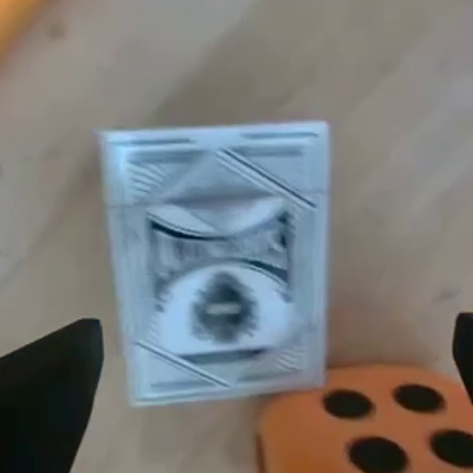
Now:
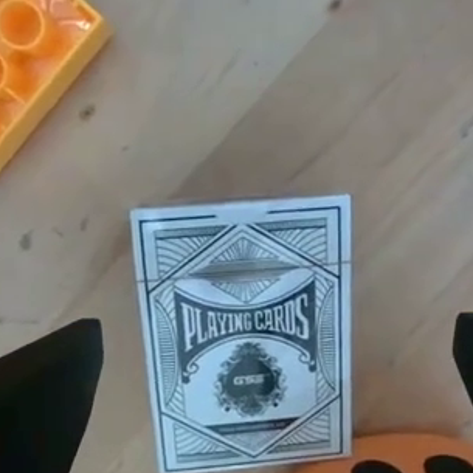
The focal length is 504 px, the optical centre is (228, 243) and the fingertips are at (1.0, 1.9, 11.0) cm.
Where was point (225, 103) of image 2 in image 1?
[202, 25]
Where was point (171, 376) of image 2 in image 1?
[145, 304]
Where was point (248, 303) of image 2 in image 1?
[224, 231]
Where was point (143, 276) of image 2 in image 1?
[116, 202]
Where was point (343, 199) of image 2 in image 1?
[320, 126]
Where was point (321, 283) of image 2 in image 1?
[297, 212]
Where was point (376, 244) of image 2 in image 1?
[352, 173]
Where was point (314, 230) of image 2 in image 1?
[290, 157]
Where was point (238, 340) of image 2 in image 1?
[213, 269]
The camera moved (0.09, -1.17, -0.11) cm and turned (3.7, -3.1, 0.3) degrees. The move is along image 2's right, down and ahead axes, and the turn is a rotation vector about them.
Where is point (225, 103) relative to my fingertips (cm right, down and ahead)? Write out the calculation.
In image 1: (202, 25)
Lens distortion: small
Without the rotation = (202, 25) rotated by (-3.7, 3.1, -0.3) degrees = (229, 63)
Shift in y = 63 − 103 = -40 px
Pixels from centre = 63 − 243 = -180 px
Depth = (focal length × move down − pixels from centre × move ahead) ÷ shift = (504 × (-1.17) − (-180) × (-0.11)) ÷ (-40) = (-589.68 − 19.8) ÷ (-40) = -609.48 ÷ (-40) = 15.2 cm
Right of the camera = (x − centre x) × depth ÷ focal length = (225 − 228) × 15.2 ÷ 504 = -0.1 cm
Down from the camera = (y − centre y) × depth ÷ focal length = (103 − 243) × 15.2 ÷ 504 = -4.2 cm
From the fingertips = (right, down, depth) − fingertips = (-0.1, -4.2, 15.2) − (1.0, 1.9, 11.0) = (-1.1, -6.1, 4.2) cm
Is that point where the fingertips would close? no
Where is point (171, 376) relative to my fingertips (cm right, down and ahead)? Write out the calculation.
In image 1: (145, 304)
Lens distortion: small
Without the rotation = (145, 304) rotated by (-3.7, 3.1, -0.3) degrees = (173, 337)
Shift in y = 337 − 376 = -39 px
Pixels from centre = 337 − 243 = 94 px
Depth = (focal length × move down − pixels from centre × move ahead) ÷ shift = (504 × (-1.17) − 94 × (-0.11)) ÷ (-39) = (-589.68 − (-10.34)) ÷ (-39) = -579.34 ÷ (-39) = 14.9 cm
Right of the camera = (x − centre x) × depth ÷ focal length = (171 − 228) × 14.9 ÷ 504 = -1.7 cm
Down from the camera = (y − centre y) × depth ÷ focal length = (376 − 243) × 14.9 ÷ 504 = 3.9 cm
From the fingertips = (right, down, depth) − fingertips = (-1.7, 3.9, 14.9) − (1.0, 1.9, 11.0) = (-2.7, 2.0, 3.9) cm
Is that point where the fingertips would close? no
